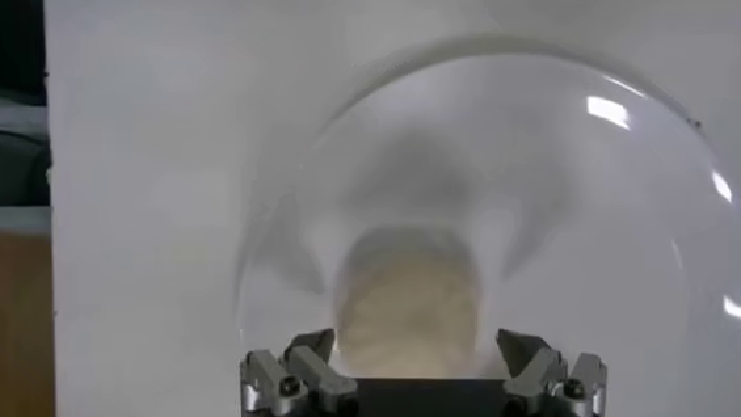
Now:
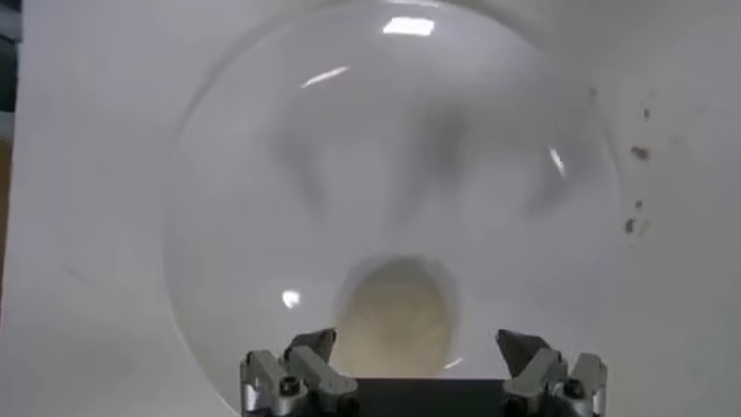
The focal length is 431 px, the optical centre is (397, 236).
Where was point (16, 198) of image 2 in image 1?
[64, 344]
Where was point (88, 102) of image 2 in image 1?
[133, 222]
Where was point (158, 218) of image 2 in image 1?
[228, 343]
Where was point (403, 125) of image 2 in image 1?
[494, 196]
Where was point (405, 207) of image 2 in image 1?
[509, 289]
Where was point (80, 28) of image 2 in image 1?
[116, 140]
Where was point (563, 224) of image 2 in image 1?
[693, 284]
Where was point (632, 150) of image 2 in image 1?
out of view
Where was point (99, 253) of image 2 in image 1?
[165, 394]
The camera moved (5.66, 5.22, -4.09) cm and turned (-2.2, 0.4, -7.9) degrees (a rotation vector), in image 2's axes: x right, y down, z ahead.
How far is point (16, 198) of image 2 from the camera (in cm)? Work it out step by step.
In image 1: (64, 344)
Lens distortion: small
With the camera's turn undone = (64, 344) rotated by (2.2, -0.4, 7.9) degrees = (51, 280)
Parallax in y = 280 - 198 = 82 px
Pixels from centre = 280 - 236 = 44 px
Depth = (focal length * move down - pixels from centre * move ahead) / parallax = (431 * 5.22 - 44 * (-4.09)) / 82 = (2249.82 - (-179.96)) / 82 = 2429.78 / 82 = 29.6 cm
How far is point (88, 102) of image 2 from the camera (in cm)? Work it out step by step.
In image 1: (133, 222)
Lens distortion: small
With the camera's turn undone = (133, 222) rotated by (2.2, -0.4, 7.9) degrees = (134, 169)
Parallax in y = 169 - 102 = 67 px
Pixels from centre = 169 - 236 = -67 px
Depth = (focal length * move down - pixels from centre * move ahead) / parallax = (431 * 5.22 - (-67) * (-4.09)) / 67 = (2249.82 - 274.03) / 67 = 1975.79 / 67 = 29.5 cm
